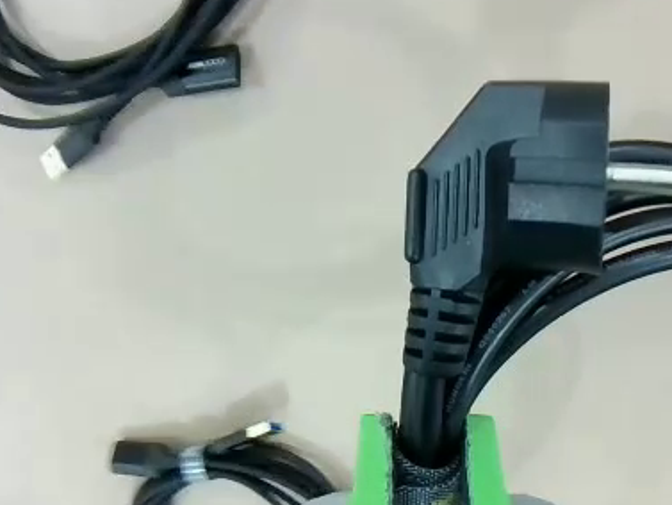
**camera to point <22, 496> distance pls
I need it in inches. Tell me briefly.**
Somewhere near 13.7 inches.

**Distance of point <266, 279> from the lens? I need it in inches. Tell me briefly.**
About 11.1 inches.

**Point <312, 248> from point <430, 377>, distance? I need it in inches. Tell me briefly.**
Around 5.9 inches.

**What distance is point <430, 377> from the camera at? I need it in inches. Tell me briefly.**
That's 5.0 inches.

